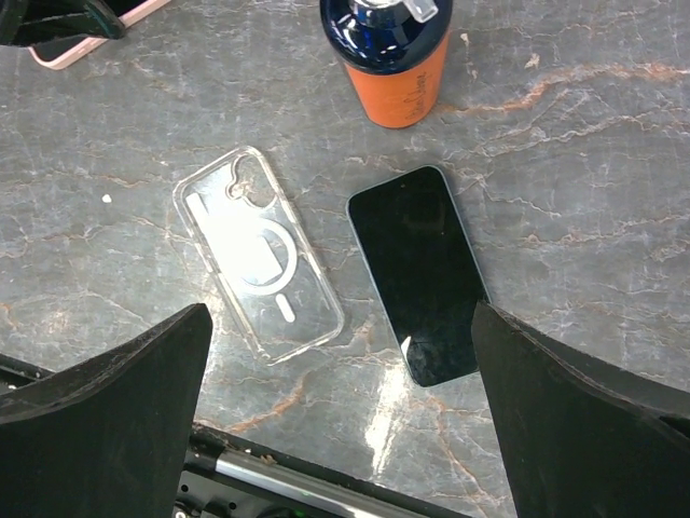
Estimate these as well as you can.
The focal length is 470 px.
Q: Quick one: is the case at pixel 249,236 under 4 inches wide?
A: Yes.
Q: how long the phone at pixel 408,227 in real life
[inches] Number only.
A: 5.7
Q: need width of the phone at pixel 408,227
[inches] Number only.
A: 2.8
Q: Give an estimate of the overall length of the case at pixel 249,236. [inches] Number only.
A: 6.1
Q: How far into the scene is the bottle, counting from the camera (inches)? Number only.
A: 7.2
